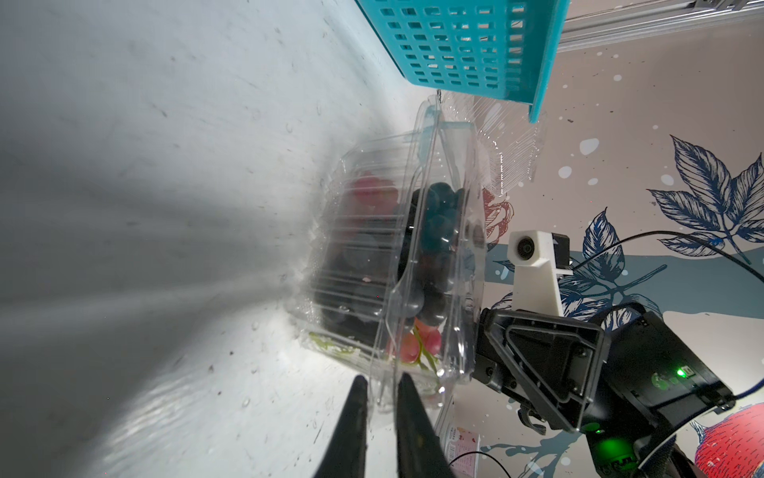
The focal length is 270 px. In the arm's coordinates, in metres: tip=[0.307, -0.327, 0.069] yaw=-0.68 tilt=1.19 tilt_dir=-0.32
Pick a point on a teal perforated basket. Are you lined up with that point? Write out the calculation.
Teal perforated basket: at (481, 47)
Going straight down, the gripper lands at: (268, 351)
Offset right in the picture ≈ 0.102 m
Offset up in the picture ≈ 0.144 m
Picture right, in the arm's axes = (cos(yaw), sin(yaw)) = (cos(-0.68), sin(-0.68)) = (0.778, -0.629)
Picture up, in the arm's axes = (-sin(yaw), cos(yaw)) = (0.629, 0.778)
Move = offset right · picture right + offset up · picture up = 0.102 · (0.778, -0.629) + 0.144 · (0.629, 0.778) = (0.170, 0.048) m
New position = tip + move = (0.307, -0.327) + (0.170, 0.048) = (0.477, -0.279) m
Length of the move = √(0.170² + 0.048²) = 0.177 m
Lined up (within 0.02 m)? 0.177 ≥ 0.02, so no
